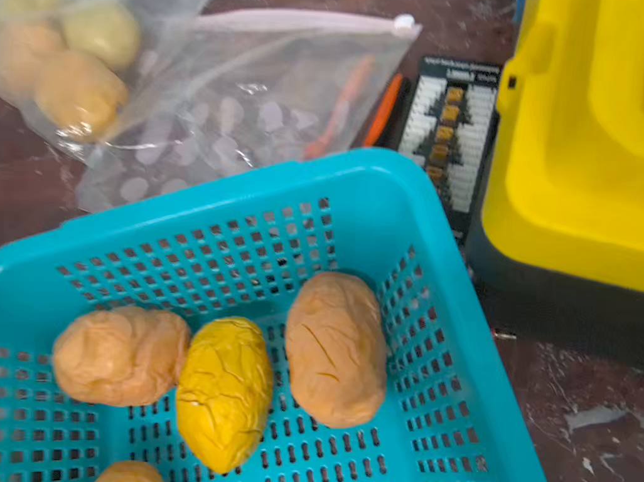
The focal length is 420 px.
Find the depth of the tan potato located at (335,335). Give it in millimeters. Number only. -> 241
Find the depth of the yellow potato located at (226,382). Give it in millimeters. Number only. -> 249
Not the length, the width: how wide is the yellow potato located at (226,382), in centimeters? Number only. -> 5.6
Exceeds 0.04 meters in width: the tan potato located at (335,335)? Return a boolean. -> True
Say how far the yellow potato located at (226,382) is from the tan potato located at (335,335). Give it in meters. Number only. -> 0.069
